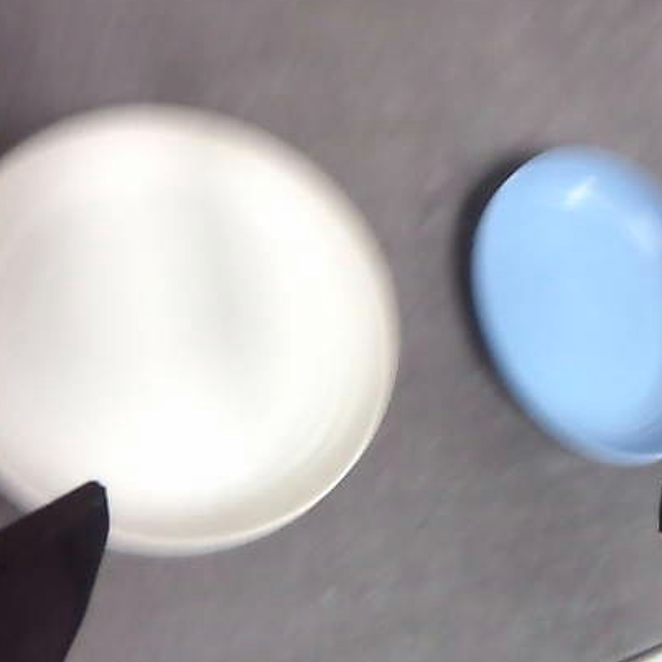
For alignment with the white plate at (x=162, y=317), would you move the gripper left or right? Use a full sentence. In this image, the white plate at (x=162, y=317) sits on the gripper's left.
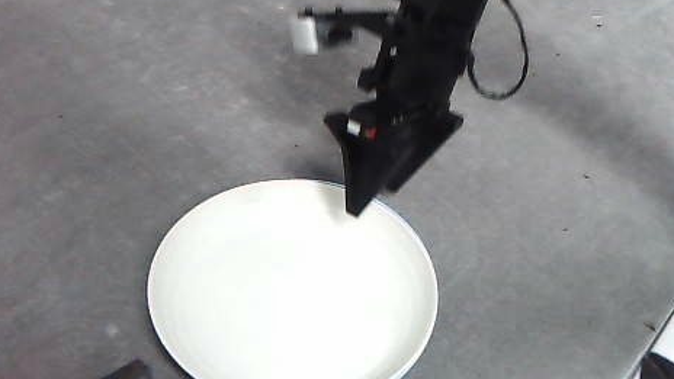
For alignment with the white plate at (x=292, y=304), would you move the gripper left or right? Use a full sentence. In this image, the white plate at (x=292, y=304) sits on the gripper's left.
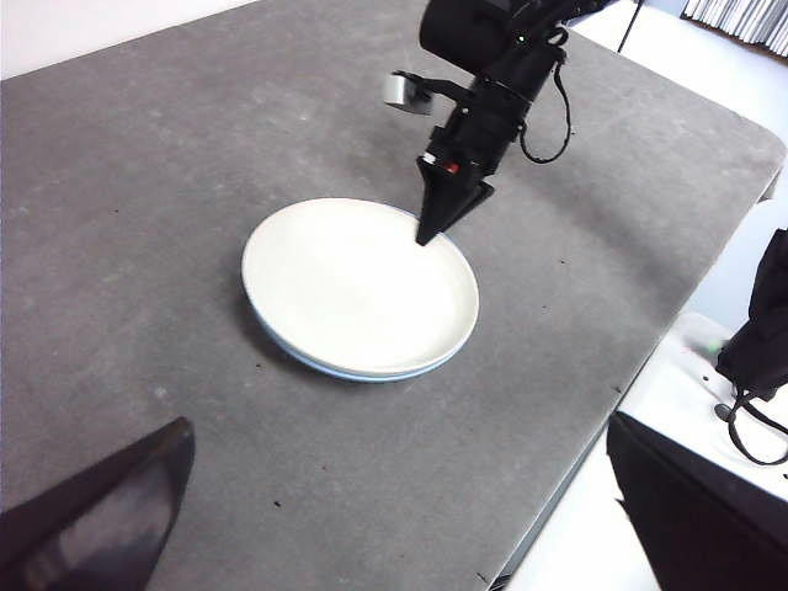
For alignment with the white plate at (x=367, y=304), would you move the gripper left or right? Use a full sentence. In this image, the white plate at (x=367, y=304) sits on the gripper's left.
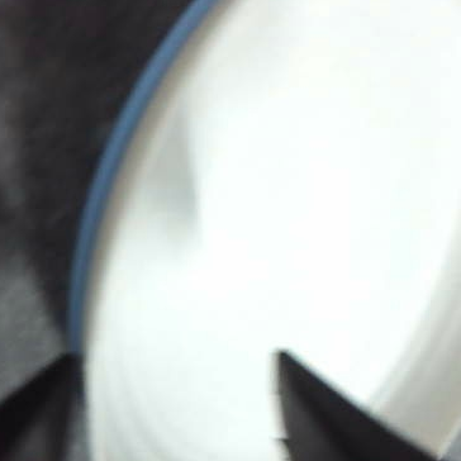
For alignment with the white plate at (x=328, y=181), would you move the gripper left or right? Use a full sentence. In this image, the white plate at (x=328, y=181) sits on the gripper's right.
